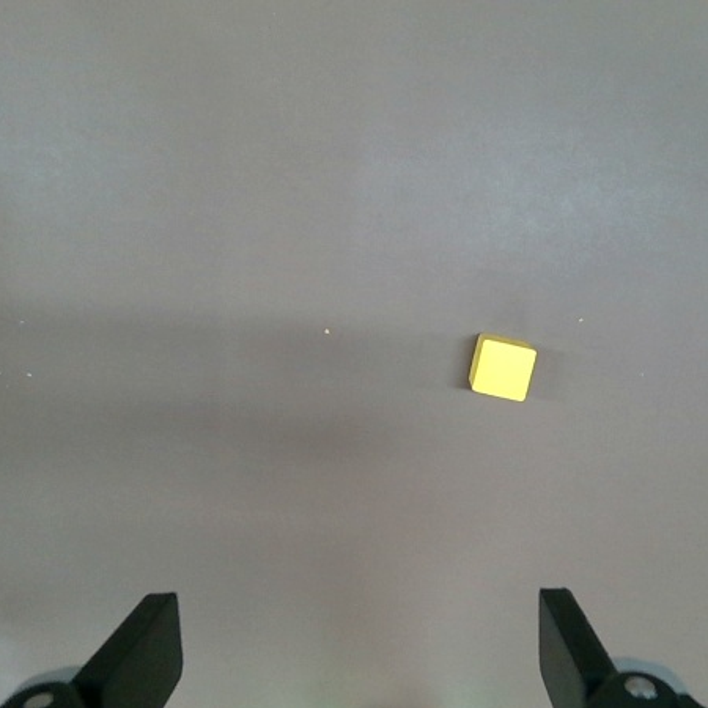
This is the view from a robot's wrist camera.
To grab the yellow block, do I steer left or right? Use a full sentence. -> To center on the yellow block, the arm must translate right.
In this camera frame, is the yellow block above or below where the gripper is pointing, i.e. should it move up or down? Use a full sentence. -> To aim directly at the yellow block, the end effector must shift, in its own camera frame, up.
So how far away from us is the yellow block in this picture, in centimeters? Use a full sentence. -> Looking through the camera, the yellow block is about 55.4 centimetres away.
